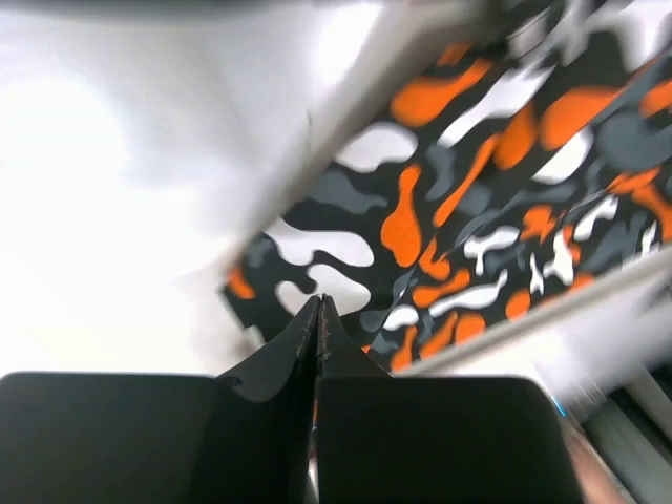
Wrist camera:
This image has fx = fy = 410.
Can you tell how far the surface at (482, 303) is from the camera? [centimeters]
around 30.0 centimeters
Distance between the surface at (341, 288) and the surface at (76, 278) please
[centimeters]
around 11.7 centimeters
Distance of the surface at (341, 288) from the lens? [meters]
around 0.203 meters
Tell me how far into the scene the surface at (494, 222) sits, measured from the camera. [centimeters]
around 24.7 centimeters
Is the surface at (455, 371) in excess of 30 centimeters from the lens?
yes
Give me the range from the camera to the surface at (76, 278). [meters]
around 0.173 meters
